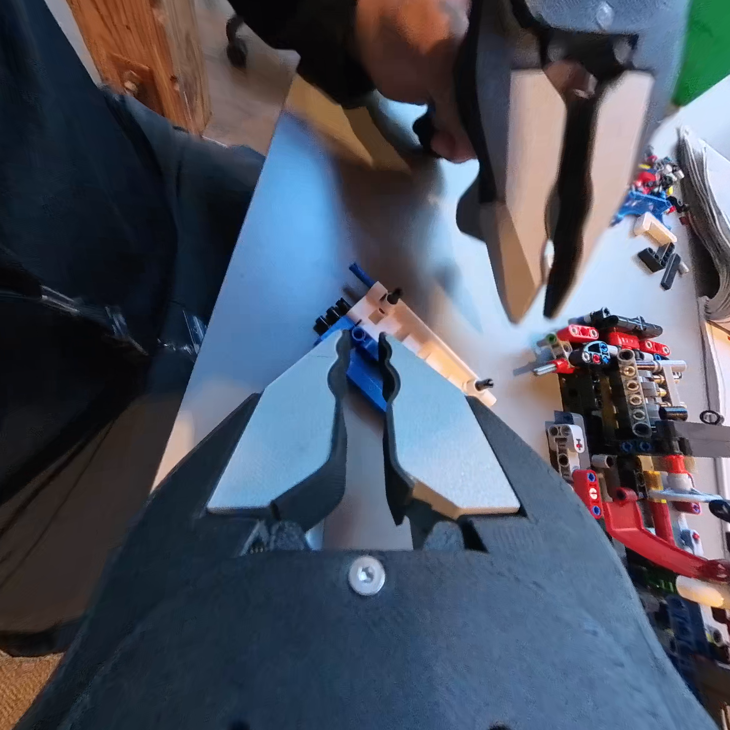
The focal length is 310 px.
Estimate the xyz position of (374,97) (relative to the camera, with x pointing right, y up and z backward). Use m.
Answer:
(0.007, 0.189, -0.216)

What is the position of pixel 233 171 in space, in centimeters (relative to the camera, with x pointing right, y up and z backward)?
(-12.0, 17.7, -28.0)

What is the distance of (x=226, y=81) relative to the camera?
1.00 metres

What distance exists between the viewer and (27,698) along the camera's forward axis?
529 millimetres

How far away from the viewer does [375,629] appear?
0.04m

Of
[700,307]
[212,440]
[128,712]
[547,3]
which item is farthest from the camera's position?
[700,307]

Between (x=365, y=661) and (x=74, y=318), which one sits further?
(x=74, y=318)

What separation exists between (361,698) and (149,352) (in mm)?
214

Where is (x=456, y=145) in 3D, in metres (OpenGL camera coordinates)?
(0.053, 0.126, -0.176)

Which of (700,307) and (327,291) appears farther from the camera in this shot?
(700,307)

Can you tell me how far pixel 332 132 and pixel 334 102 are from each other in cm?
2.6

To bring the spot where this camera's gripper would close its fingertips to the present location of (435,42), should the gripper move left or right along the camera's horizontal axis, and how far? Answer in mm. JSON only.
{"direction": "right", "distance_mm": 34}

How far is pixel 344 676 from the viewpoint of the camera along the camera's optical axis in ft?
0.13

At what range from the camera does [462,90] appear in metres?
0.12

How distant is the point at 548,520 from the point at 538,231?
0.395ft

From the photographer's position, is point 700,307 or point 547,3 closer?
point 547,3

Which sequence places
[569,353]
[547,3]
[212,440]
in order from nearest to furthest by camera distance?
[212,440] < [547,3] < [569,353]

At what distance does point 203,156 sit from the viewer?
0.885ft

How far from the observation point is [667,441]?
14.4 cm

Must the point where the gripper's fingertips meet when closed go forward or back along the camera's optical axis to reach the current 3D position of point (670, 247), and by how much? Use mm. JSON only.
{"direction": "forward", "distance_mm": 120}

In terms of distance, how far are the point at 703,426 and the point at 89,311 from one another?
302 mm

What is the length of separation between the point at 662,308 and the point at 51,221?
15.84 inches

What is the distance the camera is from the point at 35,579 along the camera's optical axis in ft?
0.60

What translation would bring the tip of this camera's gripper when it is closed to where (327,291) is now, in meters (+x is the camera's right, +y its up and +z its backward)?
(-0.020, 0.026, -0.013)

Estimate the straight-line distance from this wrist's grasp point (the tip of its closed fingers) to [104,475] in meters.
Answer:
0.19

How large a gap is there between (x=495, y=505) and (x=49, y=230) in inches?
7.50

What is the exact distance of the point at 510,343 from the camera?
0.20 m
